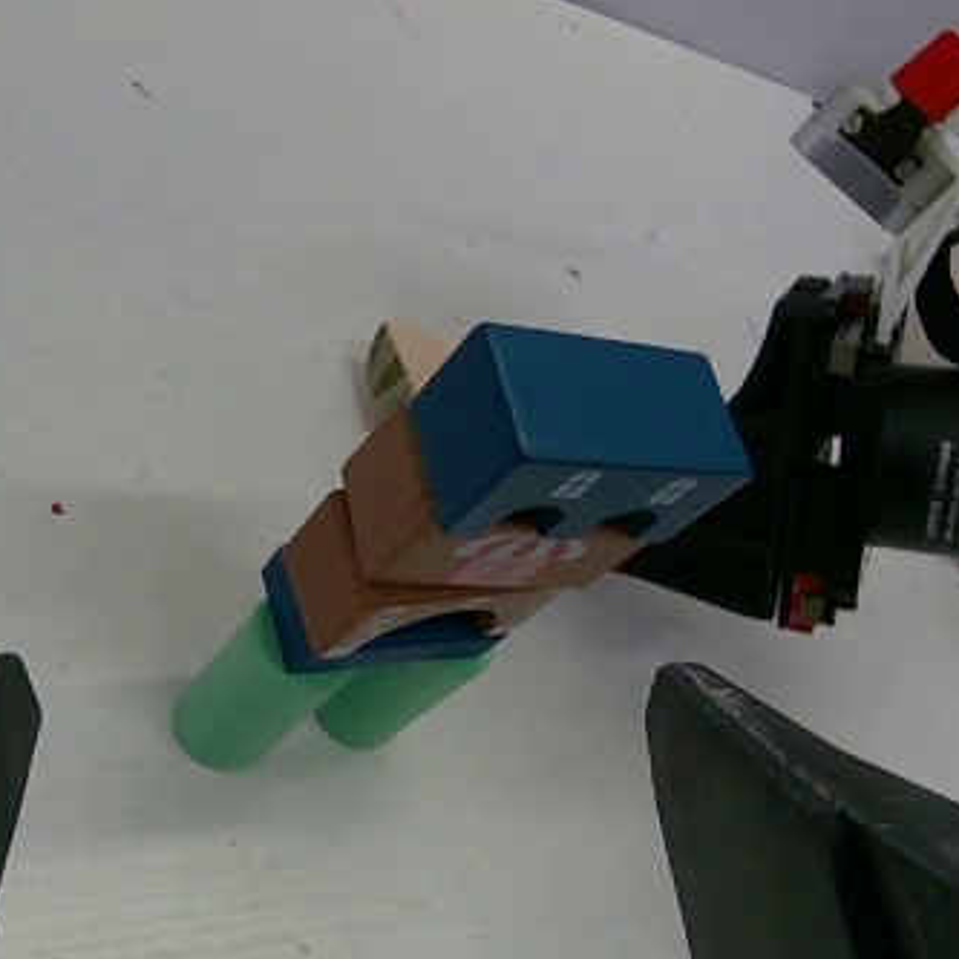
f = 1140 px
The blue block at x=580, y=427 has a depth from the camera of 8.1 inches.
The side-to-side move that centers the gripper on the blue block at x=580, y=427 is 1.7 inches right.
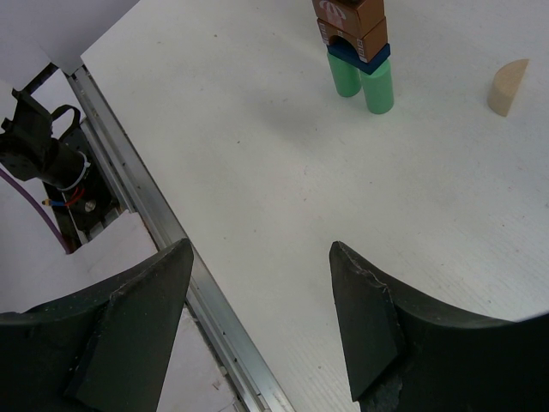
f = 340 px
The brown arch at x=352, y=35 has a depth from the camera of 11.6 inches.
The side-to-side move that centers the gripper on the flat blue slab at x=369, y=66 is 3.7 inches right.
